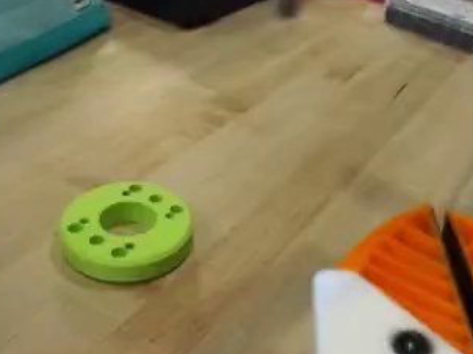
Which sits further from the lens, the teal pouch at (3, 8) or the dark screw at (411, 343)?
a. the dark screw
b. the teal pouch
b
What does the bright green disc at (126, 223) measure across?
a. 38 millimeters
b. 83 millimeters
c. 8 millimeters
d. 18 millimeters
b
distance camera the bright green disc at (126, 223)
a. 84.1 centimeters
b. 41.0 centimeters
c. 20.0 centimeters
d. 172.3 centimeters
b
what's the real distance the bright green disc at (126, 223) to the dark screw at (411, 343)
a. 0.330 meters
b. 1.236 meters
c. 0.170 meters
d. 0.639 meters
a
